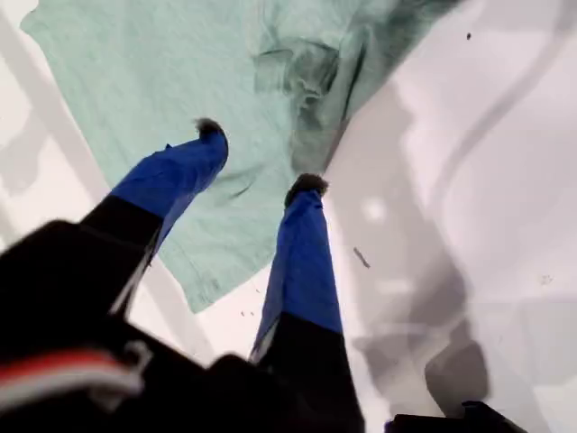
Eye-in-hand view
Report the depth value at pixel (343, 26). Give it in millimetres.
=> 236
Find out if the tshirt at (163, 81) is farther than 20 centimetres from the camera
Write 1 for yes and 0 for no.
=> 1
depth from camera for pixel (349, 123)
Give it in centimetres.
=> 25.8
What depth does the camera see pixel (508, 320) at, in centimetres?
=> 26.1
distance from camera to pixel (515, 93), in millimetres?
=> 222
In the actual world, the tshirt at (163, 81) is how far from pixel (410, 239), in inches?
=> 7.6
